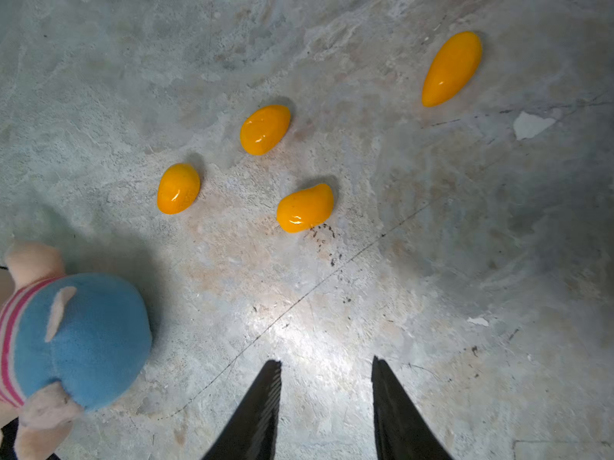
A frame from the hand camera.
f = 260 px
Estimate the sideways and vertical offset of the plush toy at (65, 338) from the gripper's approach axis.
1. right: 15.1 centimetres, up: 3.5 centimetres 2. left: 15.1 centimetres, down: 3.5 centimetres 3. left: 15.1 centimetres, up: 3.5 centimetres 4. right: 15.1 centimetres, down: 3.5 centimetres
2. left: 15.1 centimetres, down: 3.5 centimetres
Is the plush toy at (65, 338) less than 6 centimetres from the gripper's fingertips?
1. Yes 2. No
2. No
